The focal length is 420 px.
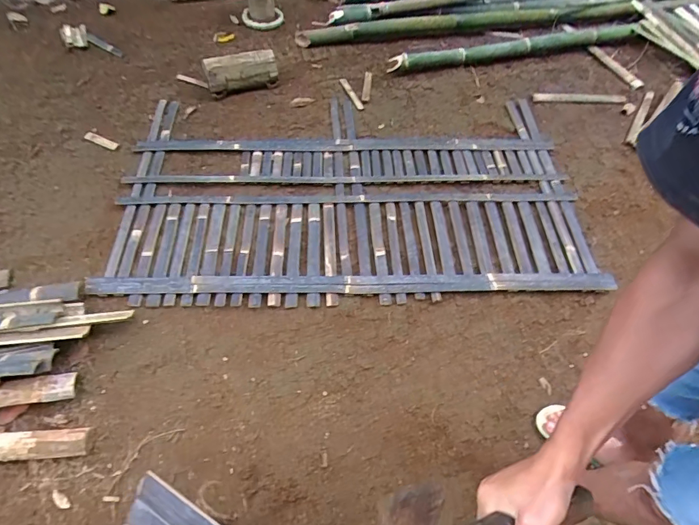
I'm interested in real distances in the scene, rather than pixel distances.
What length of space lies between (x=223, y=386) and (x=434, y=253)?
71.5 cm

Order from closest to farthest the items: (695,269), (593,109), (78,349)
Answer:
(695,269) → (78,349) → (593,109)

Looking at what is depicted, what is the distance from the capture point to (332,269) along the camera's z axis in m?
1.26

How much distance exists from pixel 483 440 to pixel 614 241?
2.540 ft

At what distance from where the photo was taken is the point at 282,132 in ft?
5.08

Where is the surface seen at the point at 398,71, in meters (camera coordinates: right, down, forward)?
(0.194, -0.763, 1.666)

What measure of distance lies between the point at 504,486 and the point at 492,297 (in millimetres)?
835

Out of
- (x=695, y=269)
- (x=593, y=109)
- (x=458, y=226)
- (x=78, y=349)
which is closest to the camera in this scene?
(x=695, y=269)

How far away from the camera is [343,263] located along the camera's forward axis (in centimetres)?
127.6

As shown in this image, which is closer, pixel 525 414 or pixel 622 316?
pixel 622 316

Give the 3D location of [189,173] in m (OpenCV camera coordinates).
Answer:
(-0.564, -0.314, 1.466)

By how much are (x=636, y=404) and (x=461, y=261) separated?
2.882ft

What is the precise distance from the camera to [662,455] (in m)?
0.59

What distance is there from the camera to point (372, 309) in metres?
1.19

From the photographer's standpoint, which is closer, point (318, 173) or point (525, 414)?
point (525, 414)

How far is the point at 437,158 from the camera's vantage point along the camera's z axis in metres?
1.46

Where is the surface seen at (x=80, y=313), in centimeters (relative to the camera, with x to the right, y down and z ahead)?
(-73.7, 13.9, 114.3)

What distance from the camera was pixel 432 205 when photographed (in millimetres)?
1369

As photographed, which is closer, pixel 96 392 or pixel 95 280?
pixel 96 392

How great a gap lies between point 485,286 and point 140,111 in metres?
1.51

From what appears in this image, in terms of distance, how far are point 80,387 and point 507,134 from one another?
5.189ft

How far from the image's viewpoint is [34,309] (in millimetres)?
1108

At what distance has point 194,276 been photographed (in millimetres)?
1211
